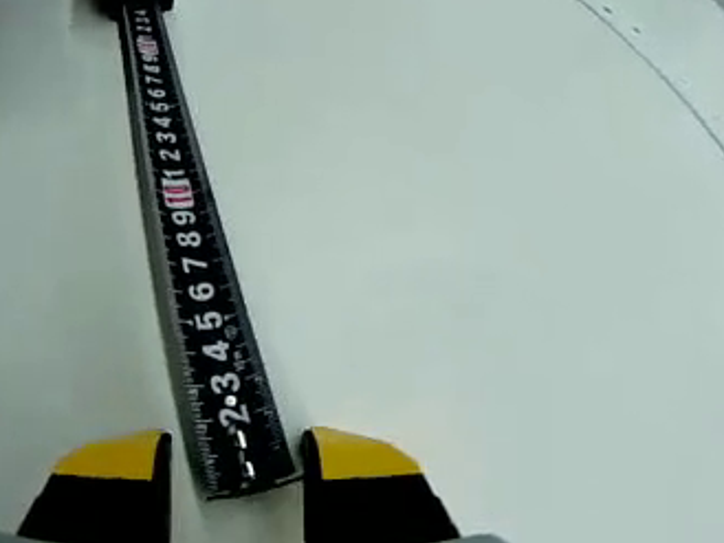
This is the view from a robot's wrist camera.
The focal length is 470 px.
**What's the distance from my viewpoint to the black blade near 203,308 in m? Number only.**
0.137

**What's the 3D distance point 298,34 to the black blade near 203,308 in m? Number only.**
0.171

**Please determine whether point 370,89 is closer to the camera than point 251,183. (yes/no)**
No.

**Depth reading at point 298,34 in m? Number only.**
0.230

